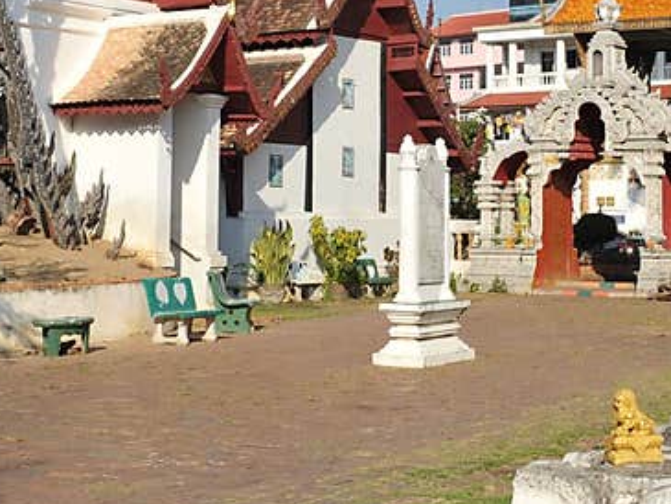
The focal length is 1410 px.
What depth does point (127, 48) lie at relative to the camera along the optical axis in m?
20.6

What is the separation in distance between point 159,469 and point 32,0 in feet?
40.6

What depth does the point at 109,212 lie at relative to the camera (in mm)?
20039

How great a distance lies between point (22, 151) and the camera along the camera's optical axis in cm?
1873

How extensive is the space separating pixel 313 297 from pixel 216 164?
4620 millimetres

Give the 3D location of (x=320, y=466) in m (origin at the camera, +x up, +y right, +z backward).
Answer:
(-1.32, -0.09, -8.88)

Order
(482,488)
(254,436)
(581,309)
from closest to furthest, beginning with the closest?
(482,488) < (254,436) < (581,309)

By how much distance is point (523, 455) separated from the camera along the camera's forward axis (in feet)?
30.3

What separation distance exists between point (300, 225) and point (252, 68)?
9.89 ft

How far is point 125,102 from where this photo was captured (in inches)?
765

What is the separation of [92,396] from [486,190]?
59.3ft

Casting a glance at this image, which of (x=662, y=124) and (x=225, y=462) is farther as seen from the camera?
(x=662, y=124)

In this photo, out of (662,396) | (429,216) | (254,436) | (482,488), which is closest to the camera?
(482,488)

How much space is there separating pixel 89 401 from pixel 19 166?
7.40 metres

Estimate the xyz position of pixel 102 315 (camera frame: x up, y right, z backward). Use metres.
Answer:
(-0.77, -2.85, -17.51)

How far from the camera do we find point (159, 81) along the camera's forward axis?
64.0 ft

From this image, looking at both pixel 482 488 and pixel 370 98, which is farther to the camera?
pixel 370 98

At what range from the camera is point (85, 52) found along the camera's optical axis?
20.8 meters

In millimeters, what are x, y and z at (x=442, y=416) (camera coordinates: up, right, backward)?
(-1290, 842, -11191)

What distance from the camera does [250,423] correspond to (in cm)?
1070

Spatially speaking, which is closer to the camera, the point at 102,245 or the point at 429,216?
the point at 429,216

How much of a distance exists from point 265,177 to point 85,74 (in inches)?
195

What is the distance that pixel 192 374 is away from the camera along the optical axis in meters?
14.2
